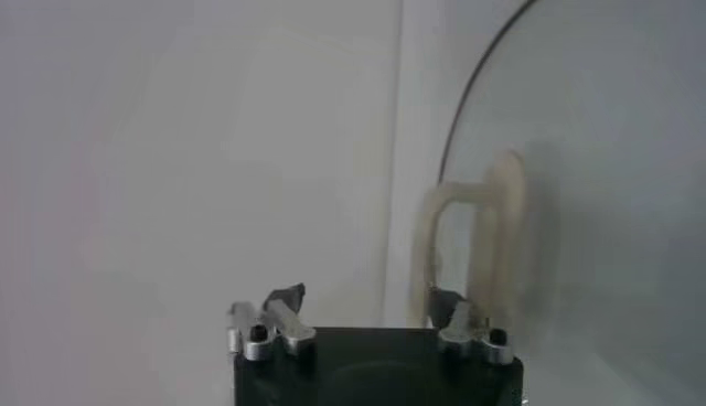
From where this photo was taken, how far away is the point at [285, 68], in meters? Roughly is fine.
Around 0.45 m
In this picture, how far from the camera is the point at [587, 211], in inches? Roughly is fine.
Around 6 in
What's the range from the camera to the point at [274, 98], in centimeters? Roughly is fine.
Around 46 cm
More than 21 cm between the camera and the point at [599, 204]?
Nope
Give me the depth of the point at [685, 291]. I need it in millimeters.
Around 120 mm
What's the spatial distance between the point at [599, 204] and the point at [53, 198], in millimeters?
Around 576 mm
